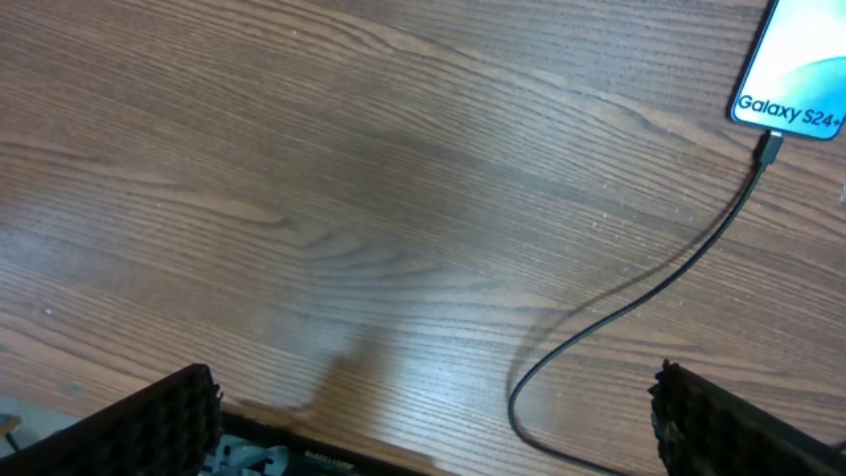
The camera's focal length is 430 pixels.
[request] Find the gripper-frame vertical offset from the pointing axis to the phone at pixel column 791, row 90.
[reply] up 35 mm
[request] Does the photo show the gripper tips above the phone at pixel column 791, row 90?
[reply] no
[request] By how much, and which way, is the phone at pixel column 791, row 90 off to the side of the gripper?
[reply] right 255 mm
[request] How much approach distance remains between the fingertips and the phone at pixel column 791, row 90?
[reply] ~241 mm
